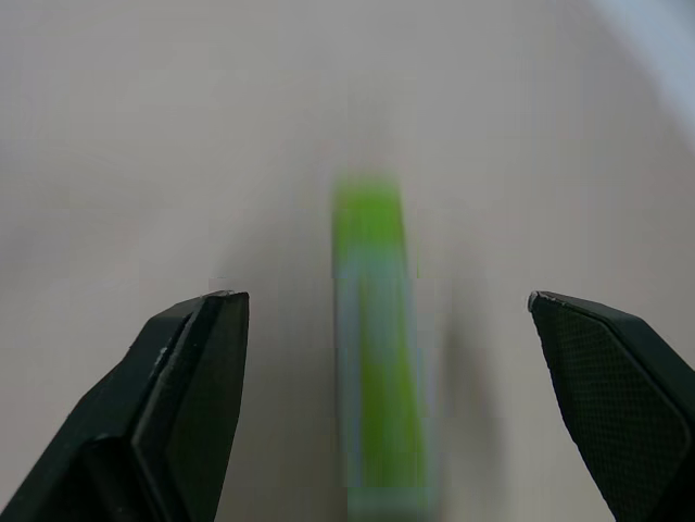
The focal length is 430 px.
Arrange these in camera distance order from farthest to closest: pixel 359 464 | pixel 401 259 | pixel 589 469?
pixel 401 259, pixel 359 464, pixel 589 469

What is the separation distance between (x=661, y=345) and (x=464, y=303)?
0.071 m

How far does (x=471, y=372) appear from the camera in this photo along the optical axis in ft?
0.415

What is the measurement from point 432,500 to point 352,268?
0.067m

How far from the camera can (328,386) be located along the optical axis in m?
0.118

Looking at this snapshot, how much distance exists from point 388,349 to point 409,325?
0.040 feet

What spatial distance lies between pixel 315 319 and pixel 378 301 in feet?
0.064

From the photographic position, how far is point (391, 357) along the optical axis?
0.120m

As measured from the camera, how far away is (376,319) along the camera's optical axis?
126 mm

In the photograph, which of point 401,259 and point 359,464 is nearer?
point 359,464

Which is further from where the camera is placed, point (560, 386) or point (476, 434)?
point (476, 434)

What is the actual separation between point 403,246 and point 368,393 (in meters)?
0.051

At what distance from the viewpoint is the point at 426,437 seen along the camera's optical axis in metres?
0.115

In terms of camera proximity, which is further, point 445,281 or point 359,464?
point 445,281

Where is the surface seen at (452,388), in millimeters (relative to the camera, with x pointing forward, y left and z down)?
(123, -31, 36)

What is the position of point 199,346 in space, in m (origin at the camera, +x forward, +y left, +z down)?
(0.069, 0.023, 0.014)

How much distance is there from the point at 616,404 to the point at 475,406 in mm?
54

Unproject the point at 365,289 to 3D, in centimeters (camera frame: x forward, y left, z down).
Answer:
(13.1, -0.7, 0.9)

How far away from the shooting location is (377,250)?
138mm

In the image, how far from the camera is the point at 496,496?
0.107 metres

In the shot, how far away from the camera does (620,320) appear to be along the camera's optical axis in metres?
0.074

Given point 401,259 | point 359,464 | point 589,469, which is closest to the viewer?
point 589,469

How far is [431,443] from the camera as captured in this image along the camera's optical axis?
11.4 cm
